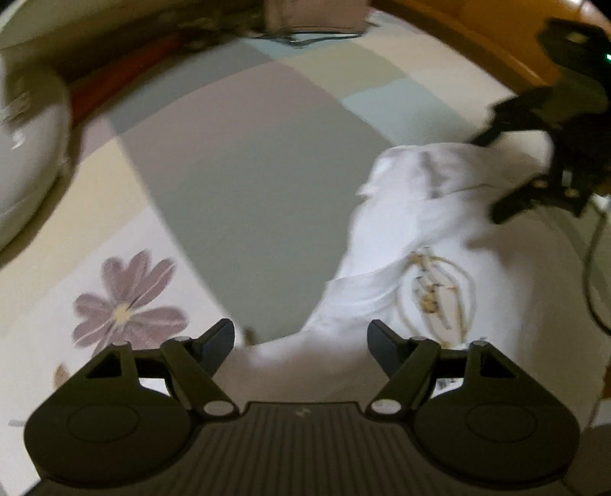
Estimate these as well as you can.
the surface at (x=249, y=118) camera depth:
26.0 cm
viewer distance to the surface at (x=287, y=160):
24.2 cm
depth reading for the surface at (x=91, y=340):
16.5 cm
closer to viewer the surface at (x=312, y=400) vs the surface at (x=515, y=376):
The surface at (x=515, y=376)
